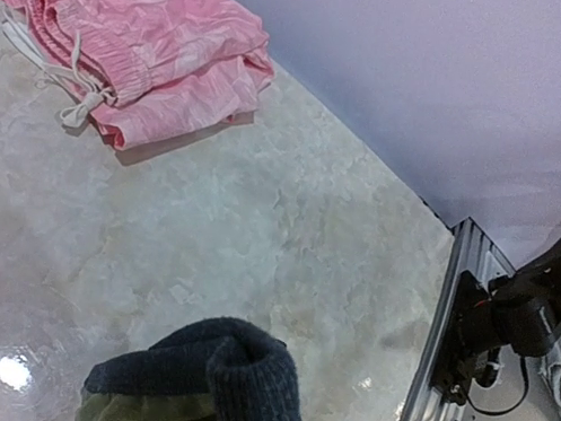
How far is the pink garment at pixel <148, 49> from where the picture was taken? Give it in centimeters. Approximately 34.3 centimeters.
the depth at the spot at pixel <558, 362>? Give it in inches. It's 20.4 inches away.
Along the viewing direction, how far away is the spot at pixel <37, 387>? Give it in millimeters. Maybe 222 millimeters.
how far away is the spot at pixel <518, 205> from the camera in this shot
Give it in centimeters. It's 54.4 centimeters away.
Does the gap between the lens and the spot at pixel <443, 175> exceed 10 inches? Yes
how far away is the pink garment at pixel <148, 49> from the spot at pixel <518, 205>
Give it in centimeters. Roughly 57.7 centimeters in a straight line.
